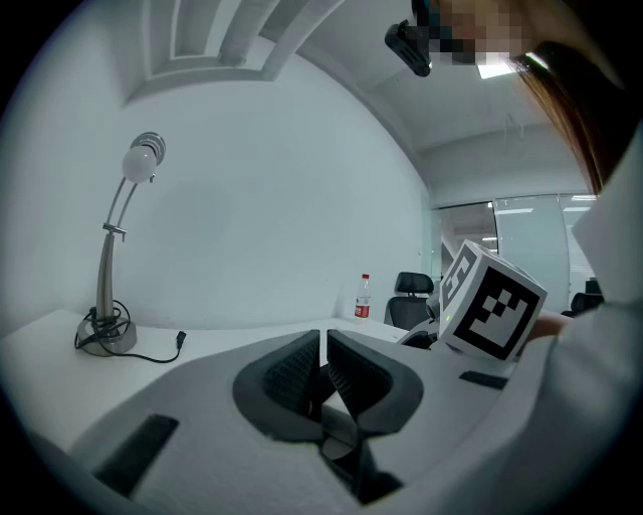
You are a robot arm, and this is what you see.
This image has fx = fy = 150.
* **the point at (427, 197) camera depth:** 186.5 centimeters
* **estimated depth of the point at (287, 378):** 6.5 centimeters
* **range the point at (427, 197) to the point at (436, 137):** 125.8 centimeters
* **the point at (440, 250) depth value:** 197.6 centimeters
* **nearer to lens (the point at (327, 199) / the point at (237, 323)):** the point at (237, 323)
